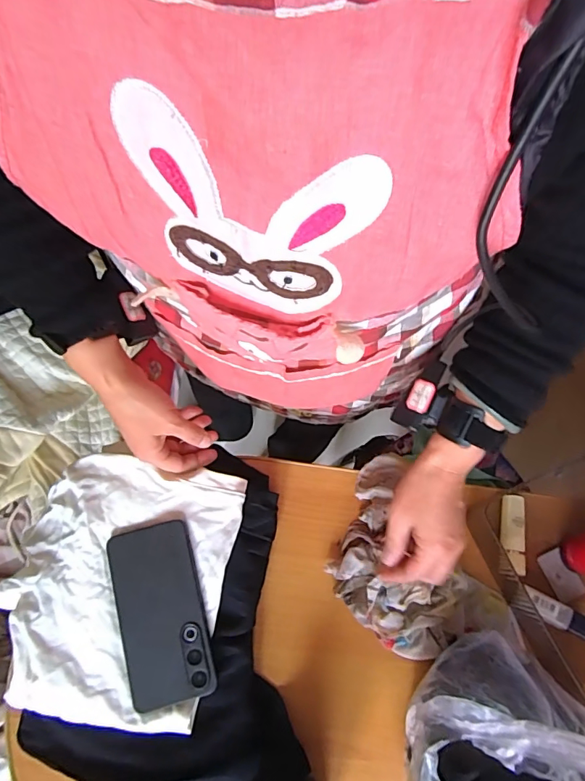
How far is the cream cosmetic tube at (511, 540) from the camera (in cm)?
53.3
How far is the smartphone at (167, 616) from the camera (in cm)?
44.7
